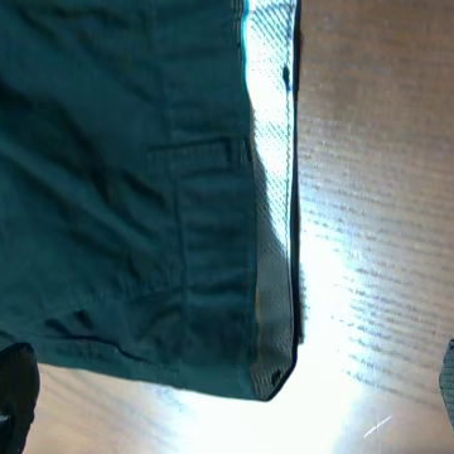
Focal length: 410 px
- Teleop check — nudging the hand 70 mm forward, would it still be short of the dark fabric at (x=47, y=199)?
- yes
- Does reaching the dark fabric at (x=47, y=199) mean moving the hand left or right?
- left
